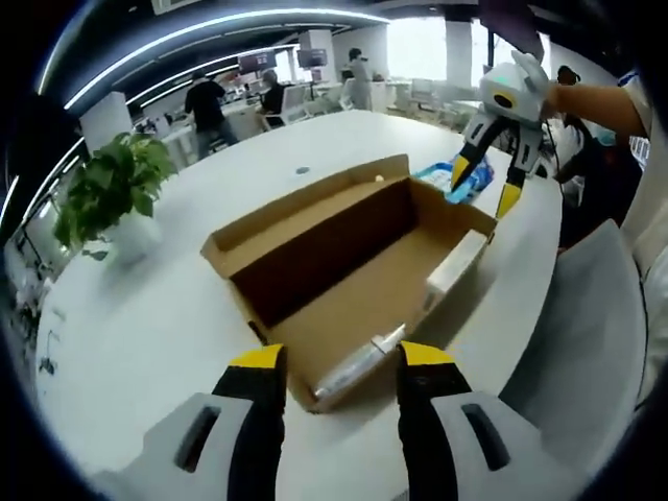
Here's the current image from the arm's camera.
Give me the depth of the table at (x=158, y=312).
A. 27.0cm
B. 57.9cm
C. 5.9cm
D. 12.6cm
A.
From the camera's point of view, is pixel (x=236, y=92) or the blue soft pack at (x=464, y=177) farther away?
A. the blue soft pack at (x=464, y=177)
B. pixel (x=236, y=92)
B.
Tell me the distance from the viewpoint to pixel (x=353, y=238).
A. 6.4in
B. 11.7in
B.
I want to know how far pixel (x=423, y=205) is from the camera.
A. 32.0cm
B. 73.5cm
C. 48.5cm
A.
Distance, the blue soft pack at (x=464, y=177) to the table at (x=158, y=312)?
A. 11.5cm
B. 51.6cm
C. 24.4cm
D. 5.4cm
B.
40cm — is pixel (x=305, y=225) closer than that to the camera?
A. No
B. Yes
B.
